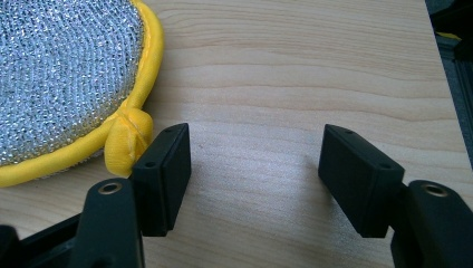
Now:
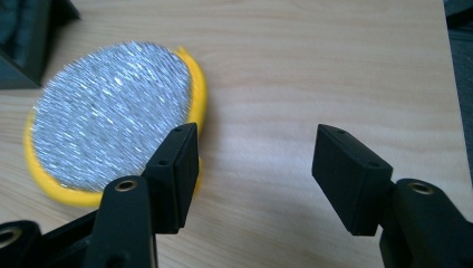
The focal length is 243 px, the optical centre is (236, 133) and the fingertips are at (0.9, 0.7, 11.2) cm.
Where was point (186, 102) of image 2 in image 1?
[134, 47]
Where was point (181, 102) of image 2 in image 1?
[126, 47]
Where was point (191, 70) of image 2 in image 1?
[143, 16]
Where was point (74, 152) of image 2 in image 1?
out of view
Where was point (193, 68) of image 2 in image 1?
[147, 15]
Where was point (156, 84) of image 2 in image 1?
[92, 23]
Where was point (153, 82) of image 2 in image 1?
[88, 22]
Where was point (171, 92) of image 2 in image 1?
[112, 34]
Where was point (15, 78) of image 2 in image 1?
out of view
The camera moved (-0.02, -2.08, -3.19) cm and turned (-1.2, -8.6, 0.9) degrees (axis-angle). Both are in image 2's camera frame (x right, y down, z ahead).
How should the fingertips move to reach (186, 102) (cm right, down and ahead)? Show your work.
In image 1: (134, 47)
Lens distortion: small
With the camera's turn undone = (134, 47) rotated by (1.2, 8.6, -0.9) degrees = (173, 47)
Disparity in y = 47 - 102 = -55 px
Pixels from centre = 47 - 133 = -86 px
Depth = (focal length * move down - pixels from centre * move ahead) / disparity = (243 * (-2.08) - (-86) * (-3.19)) / (-55) = (-505.44 - 274.34) / (-55) = -779.78 / (-55) = 14.2 cm
Right of the camera = (x - centre x) * depth / focal length = (186 - 236) * 14.2 / 243 = -2.9 cm
Down from the camera = (y - centre y) * depth / focal length = (102 - 133) * 14.2 / 243 = -1.8 cm
From the fingertips = (right, down, depth) - fingertips = (-2.9, -1.8, 14.2) - (0.9, 0.7, 11.2) = (-3.8, -2.5, 3.0) cm
If I closed now, would that point be between the fingertips? no
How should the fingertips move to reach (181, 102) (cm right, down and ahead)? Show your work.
In image 1: (126, 47)
Lens distortion: small
With the camera's turn undone = (126, 47) rotated by (1.2, 8.6, -0.9) degrees = (166, 47)
Disparity in y = 47 - 102 = -55 px
Pixels from centre = 47 - 133 = -86 px
Depth = (focal length * move down - pixels from centre * move ahead) / disparity = (243 * (-2.08) - (-86) * (-3.19)) / (-55) = (-505.44 - 274.34) / (-55) = -779.78 / (-55) = 14.2 cm
Right of the camera = (x - centre x) * depth / focal length = (181 - 236) * 14.2 / 243 = -3.2 cm
Down from the camera = (y - centre y) * depth / focal length = (102 - 133) * 14.2 / 243 = -1.8 cm
From the fingertips = (right, down, depth) - fingertips = (-3.2, -1.8, 14.2) - (0.9, 0.7, 11.2) = (-4.1, -2.5, 3.0) cm
If I closed now, would that point be between the fingertips? no
